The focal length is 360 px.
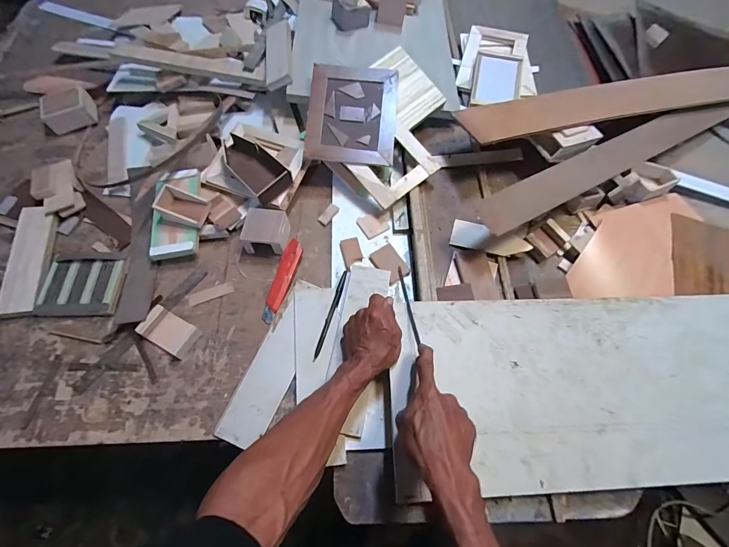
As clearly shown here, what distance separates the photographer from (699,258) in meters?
0.61

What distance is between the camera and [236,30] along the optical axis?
2.714 ft

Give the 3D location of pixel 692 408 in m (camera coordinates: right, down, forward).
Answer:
(0.456, 0.188, 0.498)

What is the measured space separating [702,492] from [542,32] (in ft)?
4.41

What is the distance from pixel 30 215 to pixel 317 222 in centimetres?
50.6

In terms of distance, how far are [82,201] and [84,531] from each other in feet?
3.39

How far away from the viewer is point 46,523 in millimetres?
1073

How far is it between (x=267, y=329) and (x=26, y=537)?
3.909 ft

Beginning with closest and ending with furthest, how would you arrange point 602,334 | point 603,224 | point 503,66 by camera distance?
1. point 602,334
2. point 603,224
3. point 503,66

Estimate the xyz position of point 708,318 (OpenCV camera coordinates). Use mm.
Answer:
(535, 70, 558)

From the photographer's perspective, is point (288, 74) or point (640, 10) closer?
point (288, 74)

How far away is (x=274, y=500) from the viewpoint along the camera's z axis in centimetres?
30.8

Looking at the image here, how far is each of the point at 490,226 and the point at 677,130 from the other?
0.49 m

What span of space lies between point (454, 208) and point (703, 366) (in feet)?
1.44

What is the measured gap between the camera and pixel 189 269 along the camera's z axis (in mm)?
626

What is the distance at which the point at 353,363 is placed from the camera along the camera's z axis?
1.533ft

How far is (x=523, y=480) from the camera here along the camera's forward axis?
0.45 metres

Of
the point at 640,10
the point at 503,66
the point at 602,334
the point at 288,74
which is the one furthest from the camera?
the point at 640,10

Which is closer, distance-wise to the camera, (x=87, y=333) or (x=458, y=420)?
(x=458, y=420)

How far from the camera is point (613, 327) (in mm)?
550

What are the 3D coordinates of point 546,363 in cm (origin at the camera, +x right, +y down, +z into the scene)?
(26.4, 13.1, 52.1)

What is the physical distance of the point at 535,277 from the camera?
0.61m

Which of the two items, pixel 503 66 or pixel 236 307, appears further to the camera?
pixel 503 66
